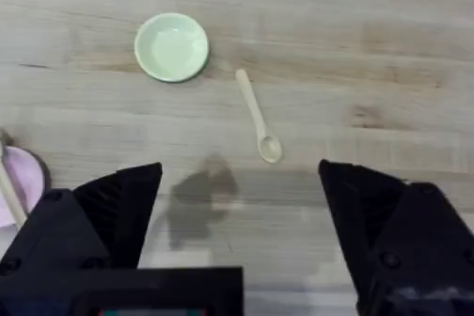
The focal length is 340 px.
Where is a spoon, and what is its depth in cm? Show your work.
Location: (258, 117)
Edge pixels: (234, 74), (276, 162)
Size in the image = sqrt((276 - 234)**2 + (162 - 74)**2) = 98 px
Actual size ~ 10.9 cm
Distance = focal length * actual size / size in the image = 340 * 10.9 / 98 = 37.8 cm
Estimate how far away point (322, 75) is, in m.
0.398
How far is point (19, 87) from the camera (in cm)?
36.3
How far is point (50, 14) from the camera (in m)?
0.380
